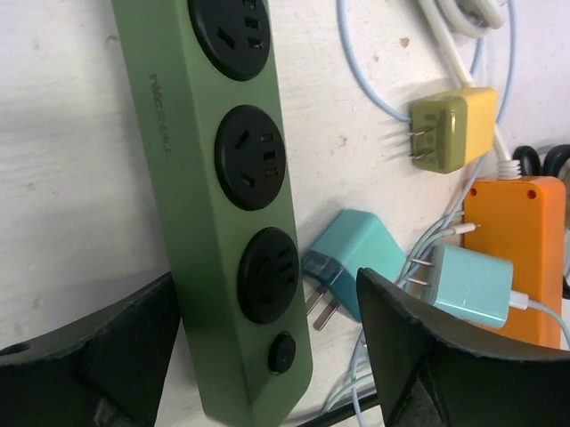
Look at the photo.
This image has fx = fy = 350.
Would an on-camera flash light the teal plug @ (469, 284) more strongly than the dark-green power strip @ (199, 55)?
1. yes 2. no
2. no
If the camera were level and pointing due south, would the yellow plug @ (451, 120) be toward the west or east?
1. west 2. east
1. west
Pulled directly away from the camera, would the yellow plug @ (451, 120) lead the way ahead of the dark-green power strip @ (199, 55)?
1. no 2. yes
2. yes
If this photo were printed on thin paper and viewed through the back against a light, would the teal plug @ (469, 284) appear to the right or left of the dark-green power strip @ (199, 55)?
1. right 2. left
2. left
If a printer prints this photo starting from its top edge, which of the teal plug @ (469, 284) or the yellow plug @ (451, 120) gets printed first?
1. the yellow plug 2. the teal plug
1. the yellow plug
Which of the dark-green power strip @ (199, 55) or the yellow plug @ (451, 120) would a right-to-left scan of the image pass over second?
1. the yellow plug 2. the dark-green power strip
2. the dark-green power strip
